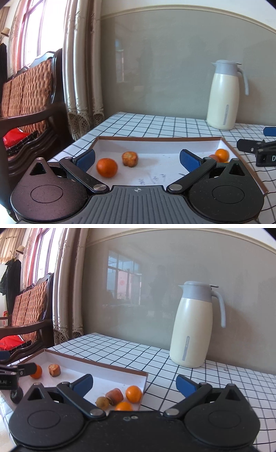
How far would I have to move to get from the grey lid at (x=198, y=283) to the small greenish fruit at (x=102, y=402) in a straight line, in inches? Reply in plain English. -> Around 15.5 in, point to point.
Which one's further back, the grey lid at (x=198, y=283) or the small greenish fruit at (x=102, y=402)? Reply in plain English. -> The grey lid is further.
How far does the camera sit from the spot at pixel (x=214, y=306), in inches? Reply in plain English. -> Its depth is about 16.1 in.
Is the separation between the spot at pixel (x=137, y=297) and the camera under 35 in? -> yes
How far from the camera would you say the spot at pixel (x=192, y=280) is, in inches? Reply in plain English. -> About 16.6 in.
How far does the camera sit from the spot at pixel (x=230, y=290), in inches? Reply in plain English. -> Close to 14.1 in.
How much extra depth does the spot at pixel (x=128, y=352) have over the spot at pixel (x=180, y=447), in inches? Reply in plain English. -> 17.8 in, approximately.
